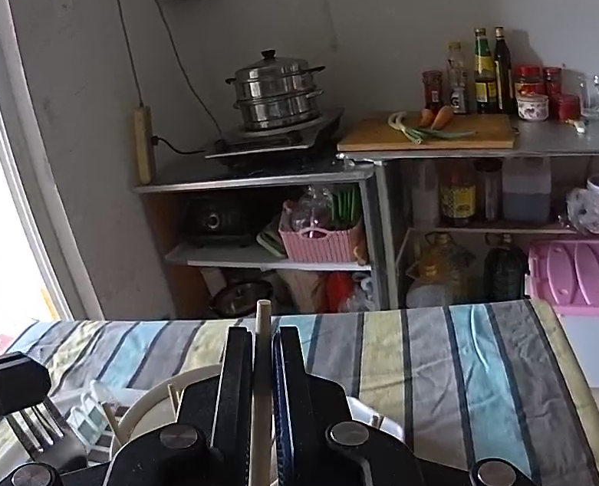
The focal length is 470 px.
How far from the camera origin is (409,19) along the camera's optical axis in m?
1.354

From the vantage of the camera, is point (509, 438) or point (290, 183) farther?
point (290, 183)

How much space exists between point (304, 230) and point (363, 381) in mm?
839

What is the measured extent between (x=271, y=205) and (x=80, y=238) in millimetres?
594

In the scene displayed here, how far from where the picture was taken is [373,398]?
43.4 cm

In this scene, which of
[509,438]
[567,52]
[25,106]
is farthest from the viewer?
[567,52]

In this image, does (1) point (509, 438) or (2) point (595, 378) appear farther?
(2) point (595, 378)

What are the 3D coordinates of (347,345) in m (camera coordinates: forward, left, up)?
(0.515, -0.054, -0.113)

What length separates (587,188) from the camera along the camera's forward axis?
1.253 meters

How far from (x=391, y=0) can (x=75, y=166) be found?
1089mm

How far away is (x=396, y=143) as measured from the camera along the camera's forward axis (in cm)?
111.2

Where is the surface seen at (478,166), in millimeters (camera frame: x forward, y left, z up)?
(1377, -556, 230)

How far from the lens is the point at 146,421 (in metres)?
0.357

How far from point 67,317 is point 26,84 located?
0.699 meters

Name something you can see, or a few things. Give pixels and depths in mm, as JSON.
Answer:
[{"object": "fork", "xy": [41, 430], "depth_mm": 169}]

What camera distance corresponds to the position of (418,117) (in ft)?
4.159

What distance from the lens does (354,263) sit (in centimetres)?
127.0

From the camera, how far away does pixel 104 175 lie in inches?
50.33
